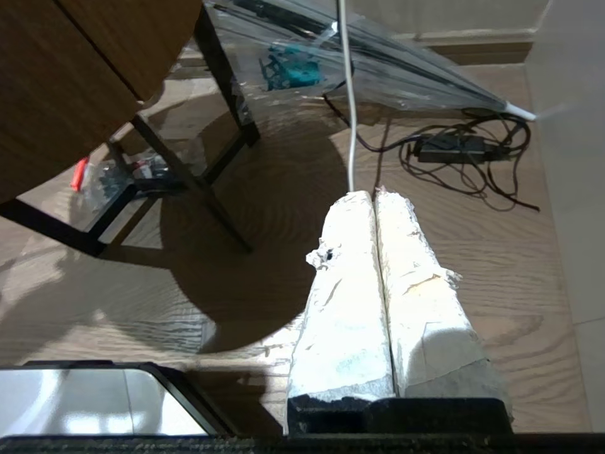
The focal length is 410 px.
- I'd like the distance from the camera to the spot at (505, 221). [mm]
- 645 millimetres
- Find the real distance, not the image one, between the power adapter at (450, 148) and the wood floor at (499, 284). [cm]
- 24.9 centimetres
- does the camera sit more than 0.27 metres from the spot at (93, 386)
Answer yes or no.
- yes
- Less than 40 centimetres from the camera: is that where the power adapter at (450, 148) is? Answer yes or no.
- no
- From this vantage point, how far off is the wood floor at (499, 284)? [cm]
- 61.8 centimetres
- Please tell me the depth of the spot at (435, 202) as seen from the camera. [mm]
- 678 millimetres
